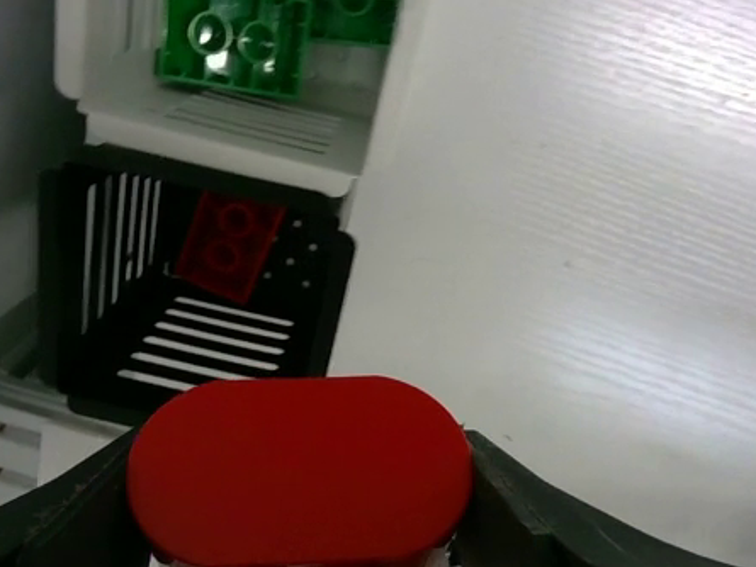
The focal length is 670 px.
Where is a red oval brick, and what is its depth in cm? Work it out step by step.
Pixel: (296, 471)
Endpoints: (134, 512), (468, 502)
Size in the image = sqrt((468 - 134)^2 + (512 - 502)^2) = 334 px
Actual size ≈ 5.8 cm
Distance = focal length * actual size / size in the image = 670 * 5.8 / 334 = 11.6 cm
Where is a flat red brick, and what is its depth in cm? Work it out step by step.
Pixel: (231, 241)
Endpoints: (188, 228), (266, 257)
Size in the image = sqrt((266 - 188)^2 + (257 - 228)^2) = 83 px
Actual size ≈ 3.3 cm
Distance = focal length * actual size / size in the image = 670 * 3.3 / 83 = 26.6 cm
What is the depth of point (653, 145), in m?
0.25
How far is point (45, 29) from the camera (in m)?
0.36
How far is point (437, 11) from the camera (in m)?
0.24
